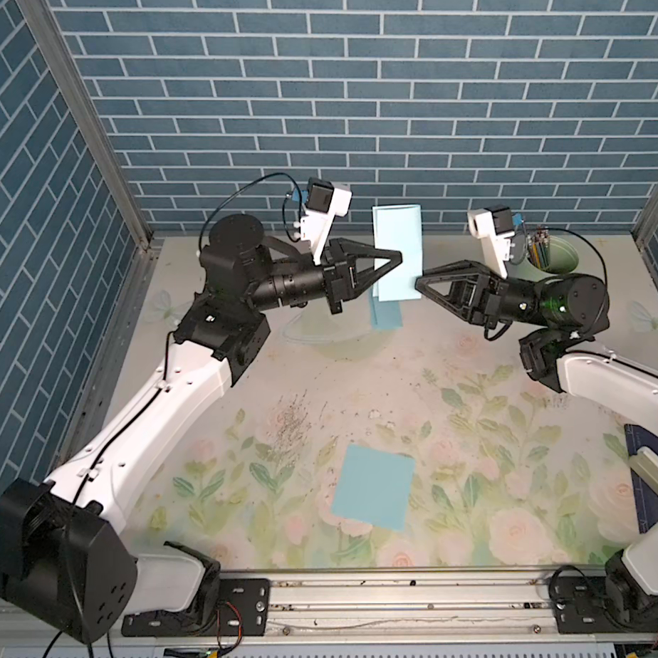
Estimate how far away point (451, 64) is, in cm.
95.0
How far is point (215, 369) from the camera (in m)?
0.524
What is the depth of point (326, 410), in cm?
95.2
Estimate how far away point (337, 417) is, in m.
0.943
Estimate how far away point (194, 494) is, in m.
0.858
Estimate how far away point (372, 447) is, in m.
0.910
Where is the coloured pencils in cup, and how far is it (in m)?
(536, 243), 0.981 m
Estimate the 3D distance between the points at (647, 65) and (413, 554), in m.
0.934
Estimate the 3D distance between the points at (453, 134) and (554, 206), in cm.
31.8
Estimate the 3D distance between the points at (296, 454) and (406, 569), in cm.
25.2
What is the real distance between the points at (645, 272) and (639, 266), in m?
0.020
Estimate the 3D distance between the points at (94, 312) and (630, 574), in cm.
102.7
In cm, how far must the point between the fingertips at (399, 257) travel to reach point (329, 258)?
10.0
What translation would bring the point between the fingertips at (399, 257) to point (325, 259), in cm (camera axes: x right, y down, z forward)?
-8.5, 0.5, -6.3
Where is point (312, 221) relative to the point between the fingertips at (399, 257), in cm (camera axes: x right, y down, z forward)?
-10.0, -3.8, -5.4
